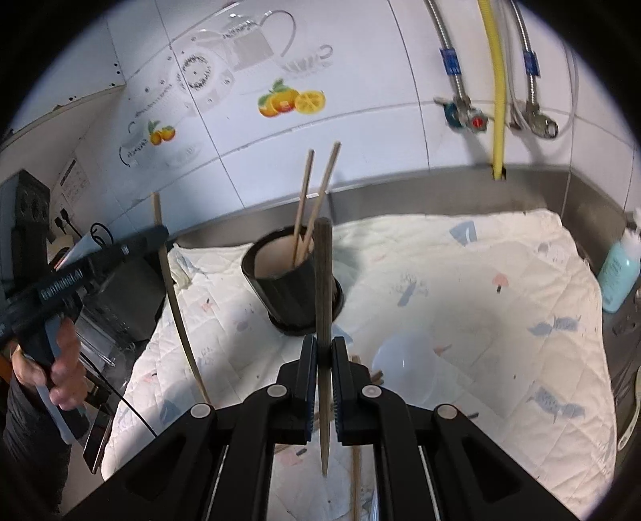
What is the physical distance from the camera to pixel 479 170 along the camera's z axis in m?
0.302

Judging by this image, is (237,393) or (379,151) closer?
(237,393)

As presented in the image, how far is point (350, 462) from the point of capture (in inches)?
7.57

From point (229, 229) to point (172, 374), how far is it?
28.2 cm

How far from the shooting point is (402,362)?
0.257m

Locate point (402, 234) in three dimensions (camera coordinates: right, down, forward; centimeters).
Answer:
(12.7, -6.6, 37.2)

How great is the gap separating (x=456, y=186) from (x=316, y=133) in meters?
0.232

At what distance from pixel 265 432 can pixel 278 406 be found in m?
0.014

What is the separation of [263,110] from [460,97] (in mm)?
284

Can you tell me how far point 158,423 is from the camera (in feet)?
0.880

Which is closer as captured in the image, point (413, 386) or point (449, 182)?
point (413, 386)

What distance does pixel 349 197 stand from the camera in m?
0.368

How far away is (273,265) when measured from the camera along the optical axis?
338 mm

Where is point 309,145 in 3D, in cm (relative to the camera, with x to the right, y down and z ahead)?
(-2.0, -20.1, 33.9)

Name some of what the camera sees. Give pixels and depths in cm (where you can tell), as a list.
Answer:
- yellow hose [497, 80]
- white bowl [405, 369]: 25.0 cm
- blue soap bottle [619, 273]
- darker chopstick [323, 277]: 9.7 cm

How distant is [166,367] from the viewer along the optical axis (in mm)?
349

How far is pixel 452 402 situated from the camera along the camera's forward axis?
204mm
